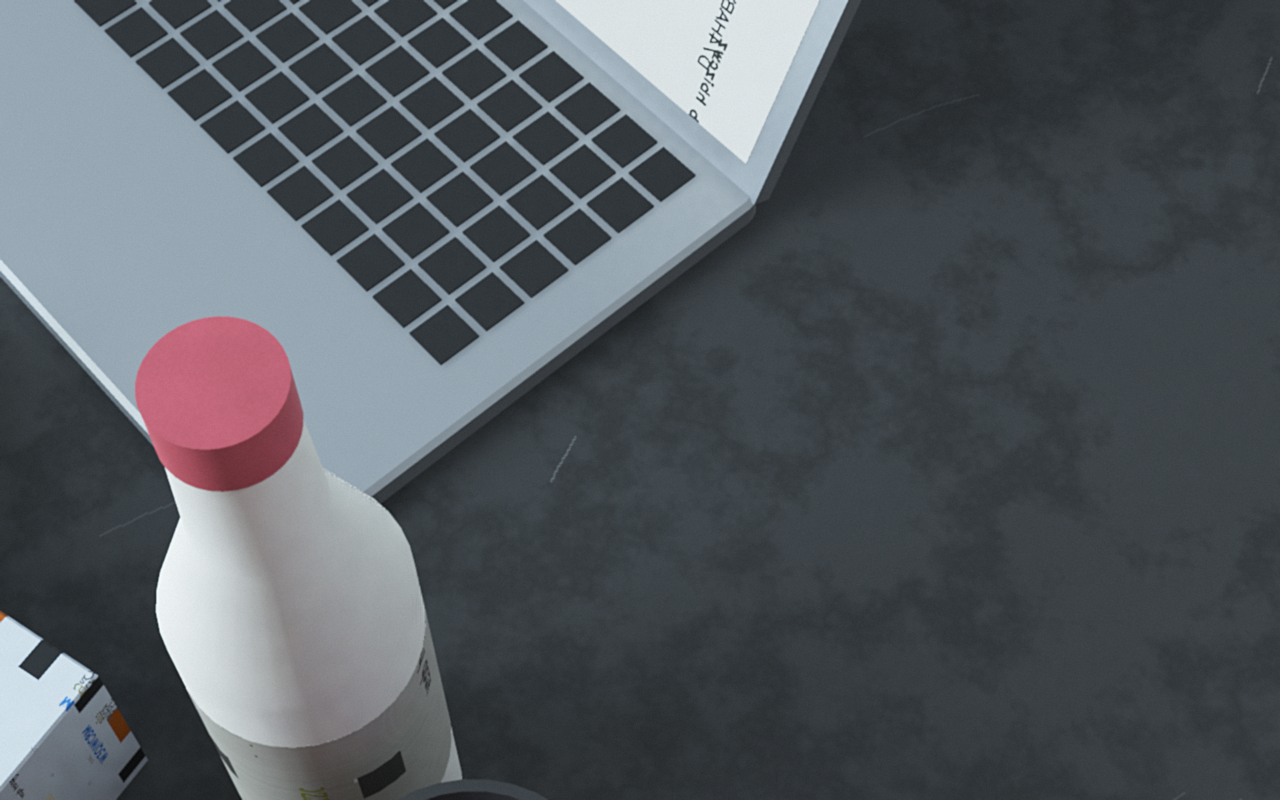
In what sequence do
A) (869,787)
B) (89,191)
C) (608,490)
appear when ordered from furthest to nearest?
(89,191)
(608,490)
(869,787)

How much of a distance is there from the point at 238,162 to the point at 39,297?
8.0 cm

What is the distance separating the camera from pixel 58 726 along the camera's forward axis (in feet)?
1.767

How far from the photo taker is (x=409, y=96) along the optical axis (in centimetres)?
70.8

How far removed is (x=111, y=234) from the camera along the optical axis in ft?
2.231

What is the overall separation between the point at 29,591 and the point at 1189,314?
381 mm

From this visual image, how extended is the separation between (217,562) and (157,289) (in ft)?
0.845

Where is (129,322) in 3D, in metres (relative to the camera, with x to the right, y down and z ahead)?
(-0.165, -0.025, 0.662)

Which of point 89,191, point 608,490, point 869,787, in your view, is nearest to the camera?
point 869,787

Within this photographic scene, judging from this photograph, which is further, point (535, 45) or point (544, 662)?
point (535, 45)

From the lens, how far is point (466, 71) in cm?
71.3

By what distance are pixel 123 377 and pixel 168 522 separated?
0.165 feet

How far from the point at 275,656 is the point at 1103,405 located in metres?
0.315

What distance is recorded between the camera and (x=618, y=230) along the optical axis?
0.679 m

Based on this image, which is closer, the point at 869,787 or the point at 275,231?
the point at 869,787

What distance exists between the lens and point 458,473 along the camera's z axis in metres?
0.647

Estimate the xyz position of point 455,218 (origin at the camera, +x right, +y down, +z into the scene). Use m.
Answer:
(-0.061, -0.060, 0.682)

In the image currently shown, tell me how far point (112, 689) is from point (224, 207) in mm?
169

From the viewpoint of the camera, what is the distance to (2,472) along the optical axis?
2.127 ft

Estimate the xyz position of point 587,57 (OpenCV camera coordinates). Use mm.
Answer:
(-18, -120, 718)

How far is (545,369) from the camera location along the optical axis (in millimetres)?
659

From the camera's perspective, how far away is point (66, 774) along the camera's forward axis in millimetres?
557
